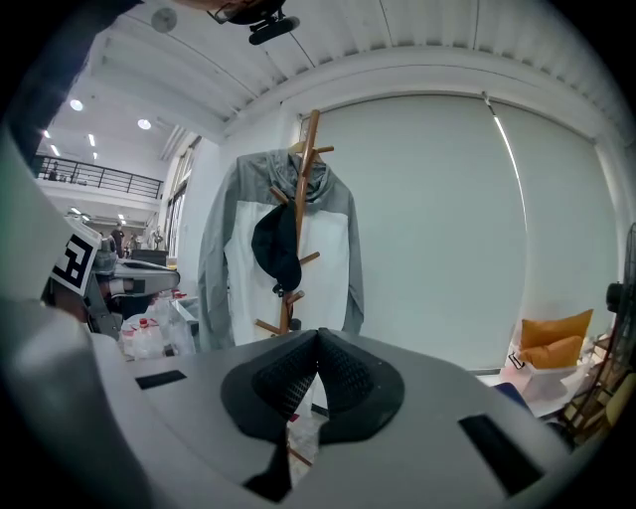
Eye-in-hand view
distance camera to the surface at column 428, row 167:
0.77 metres
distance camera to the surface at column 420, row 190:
0.80 metres
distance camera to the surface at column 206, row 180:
1.61 metres
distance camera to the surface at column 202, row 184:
1.66 metres
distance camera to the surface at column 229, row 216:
0.34 metres
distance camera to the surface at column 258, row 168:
0.39 metres
